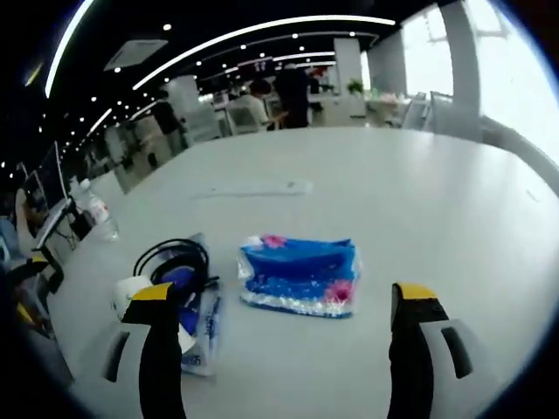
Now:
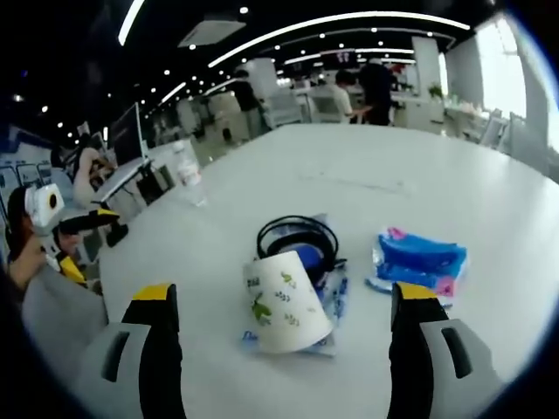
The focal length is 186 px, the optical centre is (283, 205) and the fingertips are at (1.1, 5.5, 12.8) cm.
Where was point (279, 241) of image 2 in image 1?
[162, 267]
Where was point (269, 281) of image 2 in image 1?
[121, 305]
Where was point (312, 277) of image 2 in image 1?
[177, 298]
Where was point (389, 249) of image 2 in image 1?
[256, 261]
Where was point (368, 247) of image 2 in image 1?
[235, 262]
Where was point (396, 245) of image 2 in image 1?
[263, 256]
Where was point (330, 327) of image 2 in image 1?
[195, 347]
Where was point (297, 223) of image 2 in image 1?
[176, 246]
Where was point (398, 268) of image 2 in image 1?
[274, 279]
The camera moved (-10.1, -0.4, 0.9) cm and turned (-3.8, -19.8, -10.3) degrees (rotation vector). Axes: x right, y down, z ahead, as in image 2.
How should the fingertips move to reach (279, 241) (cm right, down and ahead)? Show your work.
Same point in image 1: (162, 267)
Lens distortion: too large to triangulate
Depth by eye ≈ 27.8 cm
Right of the camera = (x - centre x) * depth / focal length = (279 - 283) * 27.8 / 186 = -0.6 cm
Down from the camera = (y - centre y) * depth / focal length = (241 - 205) * 27.8 / 186 = 5.4 cm
From the fingertips = (right, down, depth) - fingertips = (-0.6, 5.4, 27.8) - (1.1, 5.5, 12.8) = (-1.7, -0.1, 15.0) cm
Would the fingertips close on that exact spot? no
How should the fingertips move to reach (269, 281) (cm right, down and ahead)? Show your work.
Same point in image 1: (121, 305)
Lens distortion: too large to triangulate
Depth by eye ≈ 13.7 cm
Right of the camera ≈ -1.1 cm
Down from the camera ≈ 6.0 cm
From the fingertips = (right, down, depth) - fingertips = (-1.1, 6.0, 13.7) - (1.1, 5.5, 12.8) = (-2.2, 0.5, 0.9) cm
Would the fingertips close on that exact spot? maybe
